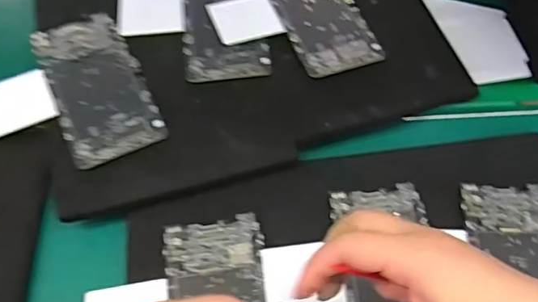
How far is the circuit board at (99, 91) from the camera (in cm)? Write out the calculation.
Edges: (70, 22), (124, 155)
True size: about 12.3 cm
Size in pixels = sqrt((124 - 70)^2 + (155 - 22)^2) = 144 px
Focal length: about 510 px
Distance = focal length * true size / size in pixels = 510 * 12.3 / 144 = 43.6 cm
